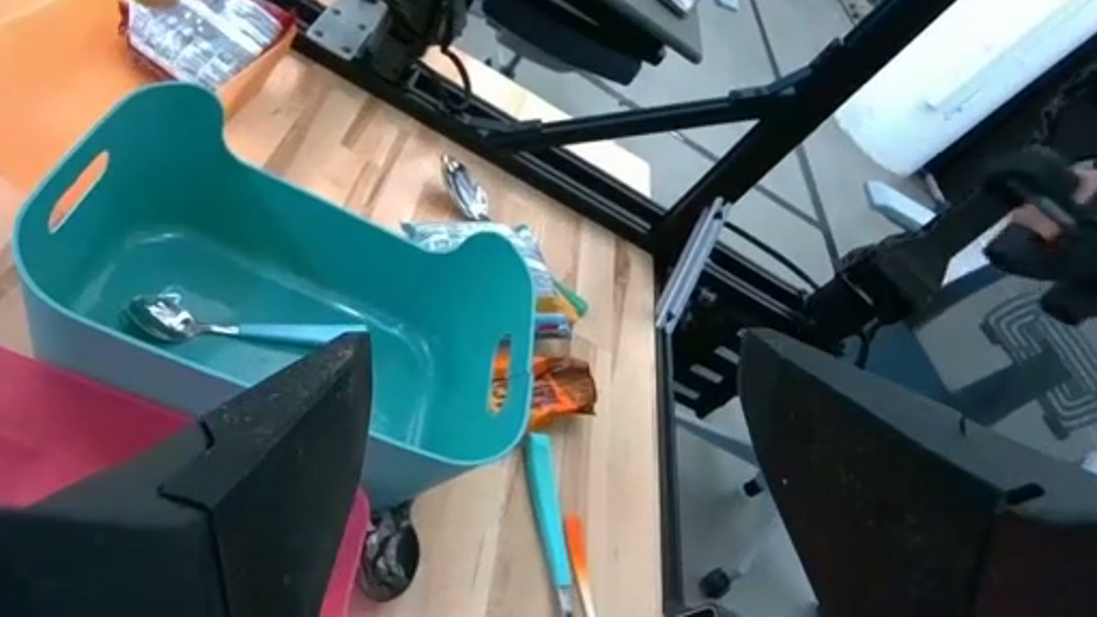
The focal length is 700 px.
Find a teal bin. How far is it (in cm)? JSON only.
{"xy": [181, 220], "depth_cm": 48.6}
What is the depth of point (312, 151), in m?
0.620
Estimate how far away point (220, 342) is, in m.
0.454
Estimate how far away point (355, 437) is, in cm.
9.5
